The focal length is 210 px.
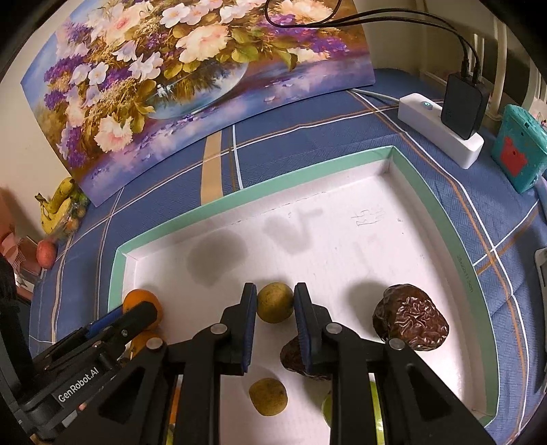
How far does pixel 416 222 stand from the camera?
0.444ft

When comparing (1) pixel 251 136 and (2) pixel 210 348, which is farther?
(1) pixel 251 136

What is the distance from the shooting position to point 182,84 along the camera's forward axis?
0.223m

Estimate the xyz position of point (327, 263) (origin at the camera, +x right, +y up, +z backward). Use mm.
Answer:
(39, -20, -145)

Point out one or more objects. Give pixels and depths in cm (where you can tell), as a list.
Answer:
- small yellow-green fruit (275, 302): 12.4 cm
- teal box (518, 147)
- flower painting (191, 79): 22.1 cm
- black charger (464, 106)
- red fruit (46, 253)
- brown fruit (410, 320): 8.5 cm

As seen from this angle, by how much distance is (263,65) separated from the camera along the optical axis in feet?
0.735

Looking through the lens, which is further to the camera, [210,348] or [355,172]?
[355,172]

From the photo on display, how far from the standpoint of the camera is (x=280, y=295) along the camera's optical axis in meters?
0.126

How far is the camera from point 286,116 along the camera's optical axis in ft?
0.844

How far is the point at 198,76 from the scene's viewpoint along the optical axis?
0.722ft

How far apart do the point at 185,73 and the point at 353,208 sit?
28.5 centimetres

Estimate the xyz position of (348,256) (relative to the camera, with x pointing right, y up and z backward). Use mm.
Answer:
(54, -15, -143)

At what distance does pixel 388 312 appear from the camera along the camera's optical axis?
0.303 ft

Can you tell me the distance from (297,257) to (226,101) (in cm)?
25.0

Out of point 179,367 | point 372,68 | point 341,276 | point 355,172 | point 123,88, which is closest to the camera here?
point 179,367

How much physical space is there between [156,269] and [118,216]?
6.29 inches

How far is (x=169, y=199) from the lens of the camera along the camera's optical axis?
0.234 metres

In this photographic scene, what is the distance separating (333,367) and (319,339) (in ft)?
0.044
